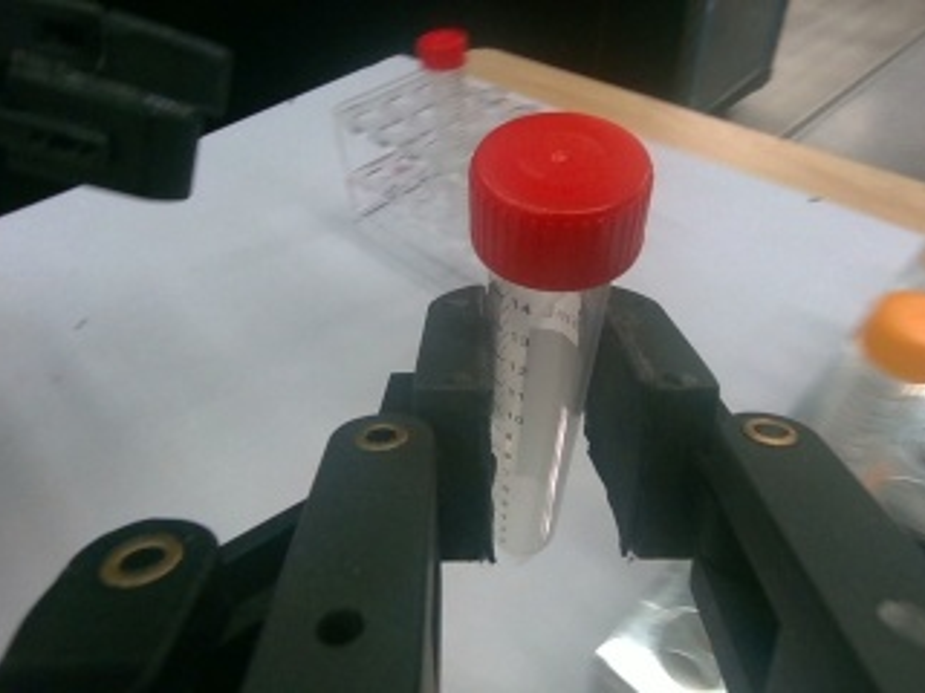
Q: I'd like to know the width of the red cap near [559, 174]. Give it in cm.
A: 1.7 centimeters.
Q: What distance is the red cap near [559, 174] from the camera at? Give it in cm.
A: 6.2 centimeters.
